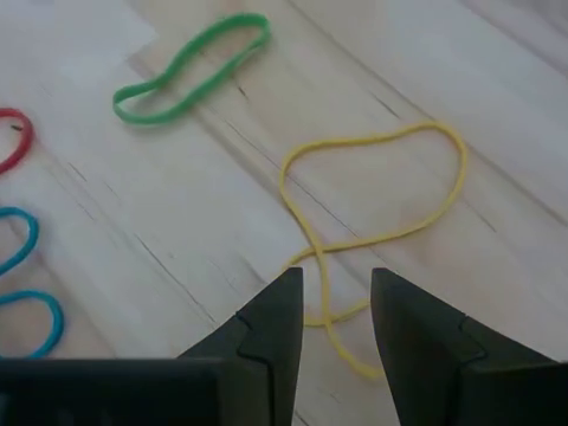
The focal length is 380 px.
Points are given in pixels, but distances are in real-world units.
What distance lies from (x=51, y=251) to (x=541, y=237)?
0.18 m

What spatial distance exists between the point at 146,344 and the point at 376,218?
0.09m

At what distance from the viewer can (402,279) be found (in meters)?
0.10

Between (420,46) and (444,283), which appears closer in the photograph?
(444,283)

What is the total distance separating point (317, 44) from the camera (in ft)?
0.57

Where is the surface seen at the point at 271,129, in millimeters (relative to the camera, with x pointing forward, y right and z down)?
(158, -5, -34)

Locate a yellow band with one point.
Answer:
(378, 191)

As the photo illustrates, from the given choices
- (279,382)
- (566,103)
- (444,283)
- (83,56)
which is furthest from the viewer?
(83,56)

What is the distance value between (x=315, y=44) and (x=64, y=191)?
0.401 ft

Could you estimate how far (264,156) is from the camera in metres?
0.15

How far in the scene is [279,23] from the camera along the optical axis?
179 mm

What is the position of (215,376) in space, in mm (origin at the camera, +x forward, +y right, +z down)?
(35, -6, 15)

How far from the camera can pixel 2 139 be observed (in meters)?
0.16

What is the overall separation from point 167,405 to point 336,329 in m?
0.10

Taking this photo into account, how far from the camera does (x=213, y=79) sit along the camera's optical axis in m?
0.17

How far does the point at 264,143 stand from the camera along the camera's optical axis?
0.16 metres

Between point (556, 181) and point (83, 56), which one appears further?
point (83, 56)

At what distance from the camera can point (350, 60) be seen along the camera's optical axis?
0.17 meters
